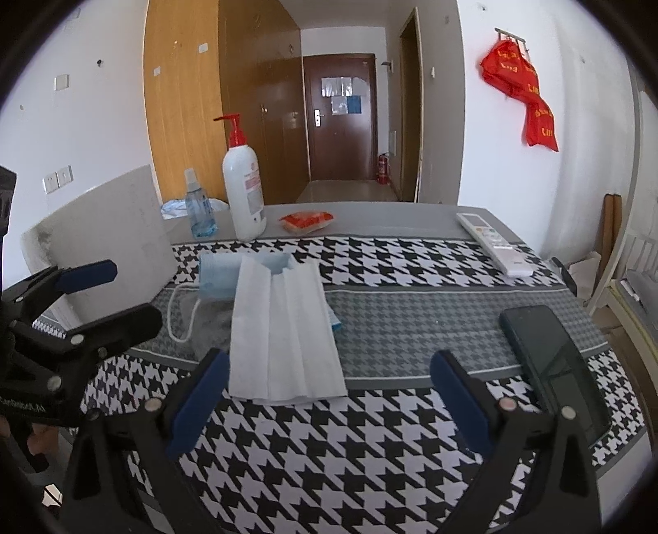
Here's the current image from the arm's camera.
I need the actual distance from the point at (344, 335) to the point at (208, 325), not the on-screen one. 4.8 inches
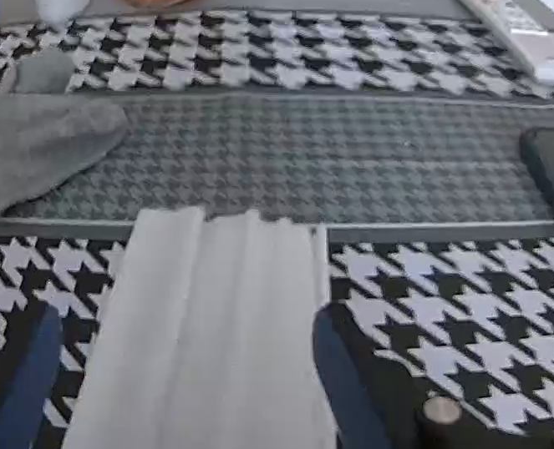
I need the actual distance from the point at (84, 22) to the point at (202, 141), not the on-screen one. 7.8 inches
